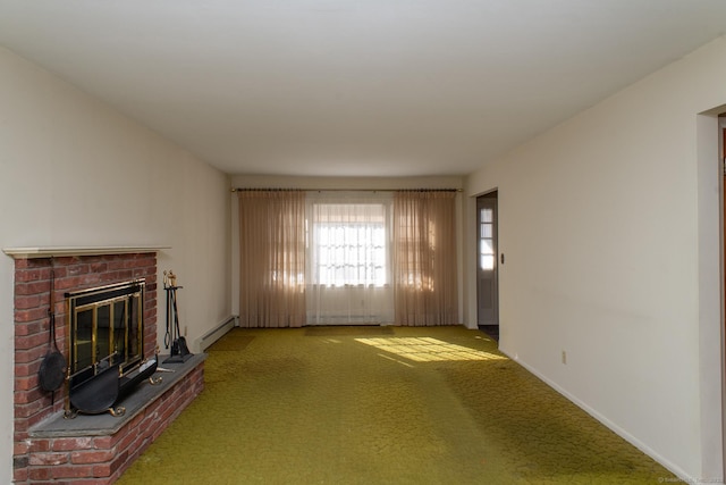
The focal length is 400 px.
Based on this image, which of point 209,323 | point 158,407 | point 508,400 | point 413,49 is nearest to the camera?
point 413,49

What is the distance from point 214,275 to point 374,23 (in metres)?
4.69

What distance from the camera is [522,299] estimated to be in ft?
14.9

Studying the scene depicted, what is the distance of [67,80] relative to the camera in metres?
2.66

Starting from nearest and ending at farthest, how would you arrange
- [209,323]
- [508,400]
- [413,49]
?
[413,49], [508,400], [209,323]

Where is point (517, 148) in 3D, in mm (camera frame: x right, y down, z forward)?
(1759, -1069, 4586)

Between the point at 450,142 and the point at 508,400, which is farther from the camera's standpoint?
the point at 450,142

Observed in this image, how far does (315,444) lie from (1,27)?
2.98 metres

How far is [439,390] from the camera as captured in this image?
12.5 feet

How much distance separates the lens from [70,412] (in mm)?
2492

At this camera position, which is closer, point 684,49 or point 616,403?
point 684,49

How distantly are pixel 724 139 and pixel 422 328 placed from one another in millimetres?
4717

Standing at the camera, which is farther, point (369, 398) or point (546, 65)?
point (369, 398)

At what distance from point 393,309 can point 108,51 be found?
5.34 m

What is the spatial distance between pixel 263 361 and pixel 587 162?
3.87 metres

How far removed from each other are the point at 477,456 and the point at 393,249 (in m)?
4.20

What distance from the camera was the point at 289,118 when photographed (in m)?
3.46

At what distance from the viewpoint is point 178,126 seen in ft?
12.2

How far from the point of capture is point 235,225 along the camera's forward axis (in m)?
6.63

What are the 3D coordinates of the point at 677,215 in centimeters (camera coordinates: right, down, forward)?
(188, -16, 241)

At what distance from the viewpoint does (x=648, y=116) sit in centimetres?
264

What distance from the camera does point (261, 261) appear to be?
6.48 meters

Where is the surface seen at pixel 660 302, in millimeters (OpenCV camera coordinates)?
(1878, 379, 2547)
